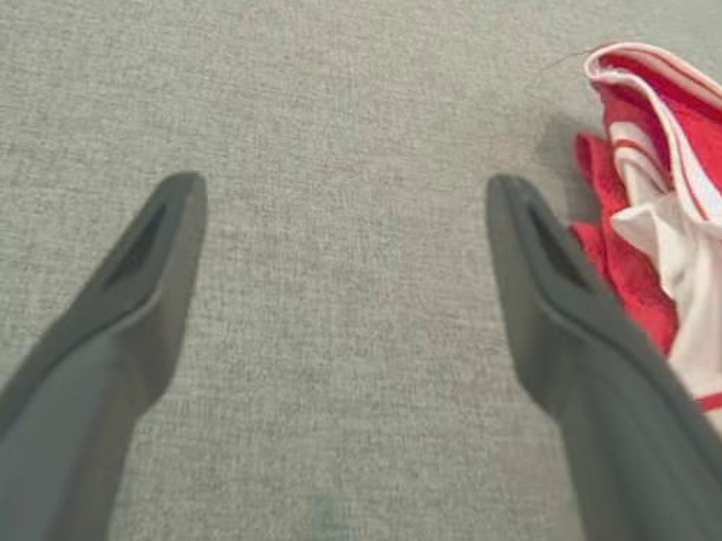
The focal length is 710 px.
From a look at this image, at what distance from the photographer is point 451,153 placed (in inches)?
9.42

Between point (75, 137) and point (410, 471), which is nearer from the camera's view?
point (410, 471)

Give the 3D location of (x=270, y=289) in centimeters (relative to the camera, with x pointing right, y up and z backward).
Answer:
(-2.4, -0.4, -18.7)

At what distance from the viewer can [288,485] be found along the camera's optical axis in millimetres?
163

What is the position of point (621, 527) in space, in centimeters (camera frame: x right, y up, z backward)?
(2.3, -2.3, -6.8)

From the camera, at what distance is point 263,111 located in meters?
0.223

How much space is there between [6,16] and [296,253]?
12.8cm

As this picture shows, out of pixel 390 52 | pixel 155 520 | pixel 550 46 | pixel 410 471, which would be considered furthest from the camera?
pixel 550 46

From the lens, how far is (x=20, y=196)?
0.585ft

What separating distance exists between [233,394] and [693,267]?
123mm

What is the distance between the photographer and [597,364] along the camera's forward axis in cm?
7.6

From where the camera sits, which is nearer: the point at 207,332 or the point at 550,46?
the point at 207,332

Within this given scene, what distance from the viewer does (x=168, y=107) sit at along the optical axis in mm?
212

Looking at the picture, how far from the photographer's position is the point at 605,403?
0.240 ft

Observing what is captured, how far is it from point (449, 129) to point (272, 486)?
0.456 feet

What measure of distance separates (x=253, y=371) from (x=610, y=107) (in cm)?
14.5

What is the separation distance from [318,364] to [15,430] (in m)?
0.116

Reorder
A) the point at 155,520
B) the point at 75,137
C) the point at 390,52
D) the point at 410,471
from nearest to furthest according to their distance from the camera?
the point at 155,520
the point at 410,471
the point at 75,137
the point at 390,52

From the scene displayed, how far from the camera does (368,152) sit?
0.747 ft

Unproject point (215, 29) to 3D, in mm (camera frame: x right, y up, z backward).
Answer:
(-52, 88, -242)

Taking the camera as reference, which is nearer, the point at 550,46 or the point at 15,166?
the point at 15,166

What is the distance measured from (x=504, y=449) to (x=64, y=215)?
0.416 feet

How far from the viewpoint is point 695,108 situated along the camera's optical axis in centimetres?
22.4
